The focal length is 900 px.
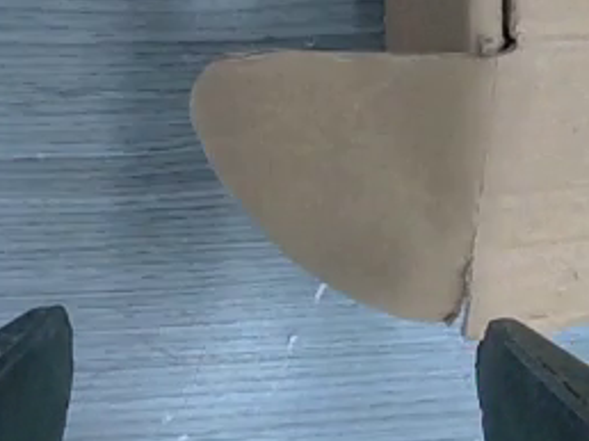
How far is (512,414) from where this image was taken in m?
0.128

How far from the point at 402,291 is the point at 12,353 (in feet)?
0.249

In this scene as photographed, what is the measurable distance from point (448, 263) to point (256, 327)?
0.069 m

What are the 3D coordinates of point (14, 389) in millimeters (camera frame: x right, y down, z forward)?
(-37, 23, 119)

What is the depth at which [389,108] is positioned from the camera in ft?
0.509

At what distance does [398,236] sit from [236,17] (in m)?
0.069

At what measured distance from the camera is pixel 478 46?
0.485 ft

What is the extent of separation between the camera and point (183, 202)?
8.24 inches

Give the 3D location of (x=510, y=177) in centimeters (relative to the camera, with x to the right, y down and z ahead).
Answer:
(3.8, -0.8, 15.7)

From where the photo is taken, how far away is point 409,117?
0.155 meters

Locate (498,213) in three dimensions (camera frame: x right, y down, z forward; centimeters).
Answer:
(3.6, -0.1, 15.9)

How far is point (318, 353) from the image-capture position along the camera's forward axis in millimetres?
223

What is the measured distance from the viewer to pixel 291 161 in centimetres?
16.4

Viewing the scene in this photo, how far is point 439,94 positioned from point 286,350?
3.61 inches

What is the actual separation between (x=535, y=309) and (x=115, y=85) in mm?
103

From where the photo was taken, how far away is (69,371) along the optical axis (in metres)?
0.152

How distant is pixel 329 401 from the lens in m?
0.226
